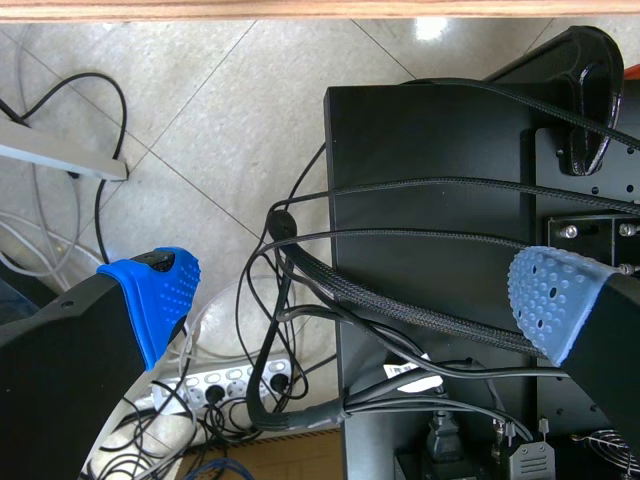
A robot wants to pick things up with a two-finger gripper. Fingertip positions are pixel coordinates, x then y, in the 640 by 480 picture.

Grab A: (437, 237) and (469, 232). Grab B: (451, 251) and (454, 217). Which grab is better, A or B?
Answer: B

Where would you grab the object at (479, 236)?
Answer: [[402, 210], [402, 249]]

